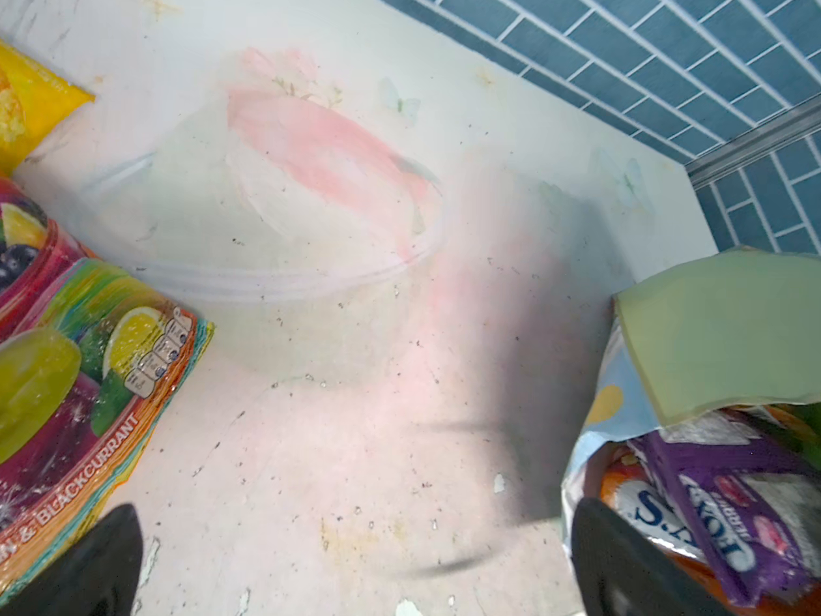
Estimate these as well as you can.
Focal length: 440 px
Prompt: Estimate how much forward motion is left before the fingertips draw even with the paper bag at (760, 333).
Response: 12.9cm

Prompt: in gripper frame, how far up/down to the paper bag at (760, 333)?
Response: down 4.5cm

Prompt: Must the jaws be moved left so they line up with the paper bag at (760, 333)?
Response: nope

